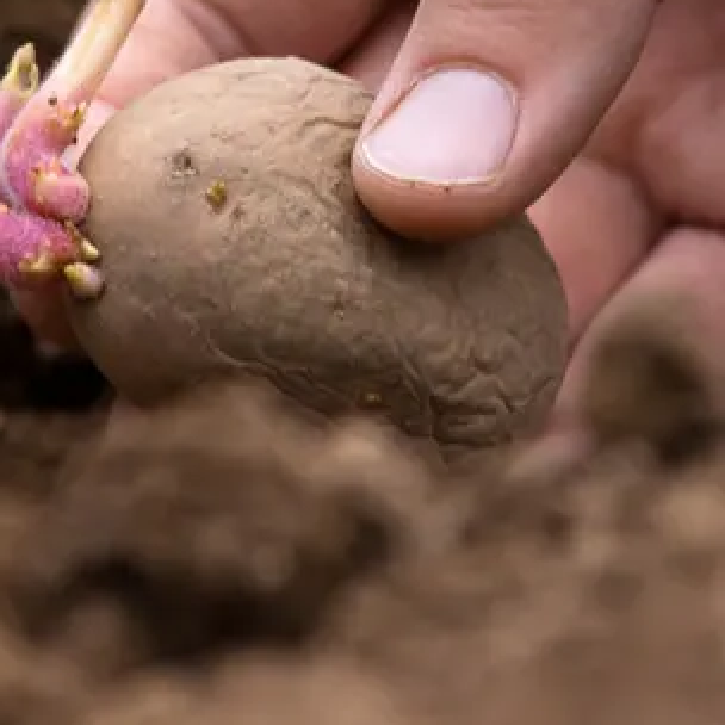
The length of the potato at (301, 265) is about 5.5 centimeters.
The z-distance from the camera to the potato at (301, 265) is 29.7 centimeters.
